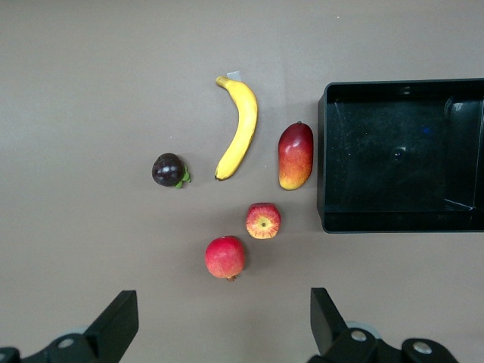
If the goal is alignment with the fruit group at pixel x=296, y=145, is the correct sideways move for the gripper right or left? right
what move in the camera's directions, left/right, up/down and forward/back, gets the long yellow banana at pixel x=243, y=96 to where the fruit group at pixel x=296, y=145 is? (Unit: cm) 9.3 to the right, 9.0 down, 1.6 back
